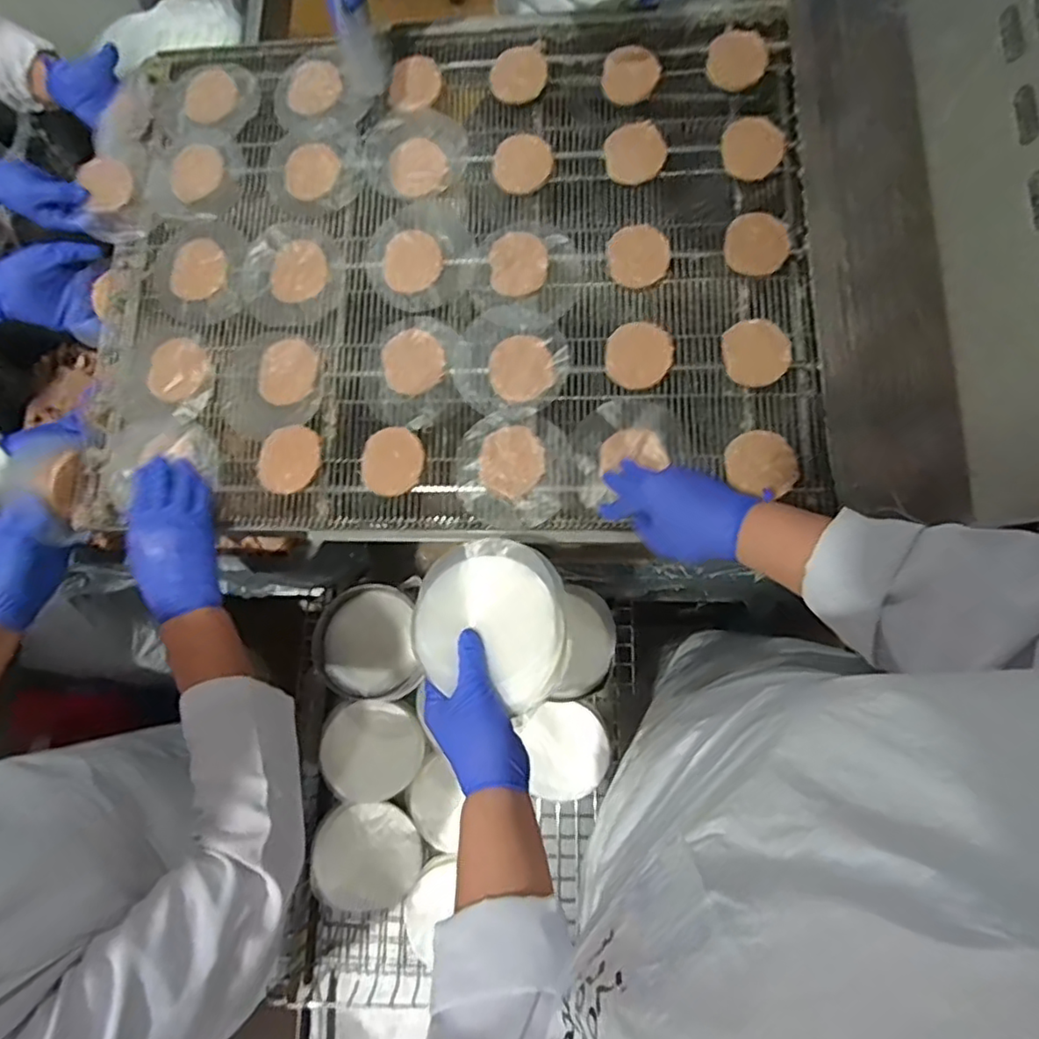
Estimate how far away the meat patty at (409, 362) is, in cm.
66.0
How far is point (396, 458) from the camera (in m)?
0.640
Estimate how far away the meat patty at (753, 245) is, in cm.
65.0
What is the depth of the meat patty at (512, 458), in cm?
62.9
